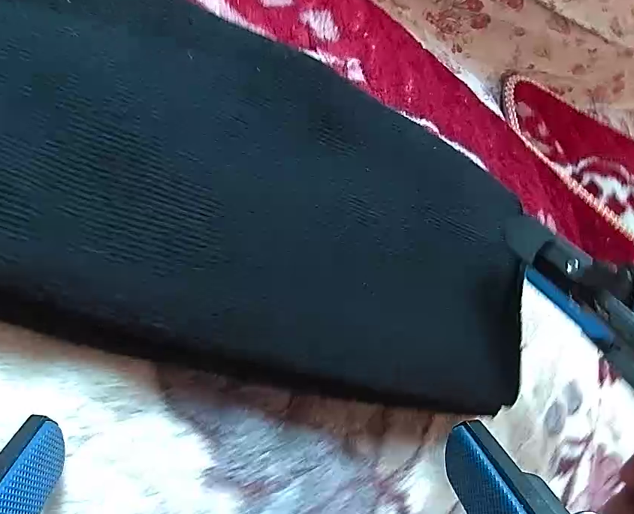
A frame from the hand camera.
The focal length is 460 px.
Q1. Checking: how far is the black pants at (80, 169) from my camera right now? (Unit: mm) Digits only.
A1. 108

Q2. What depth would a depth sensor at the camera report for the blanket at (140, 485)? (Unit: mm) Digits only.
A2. 117

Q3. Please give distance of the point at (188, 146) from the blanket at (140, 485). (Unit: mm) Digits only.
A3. 103

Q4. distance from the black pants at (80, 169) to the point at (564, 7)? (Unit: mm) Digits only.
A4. 563

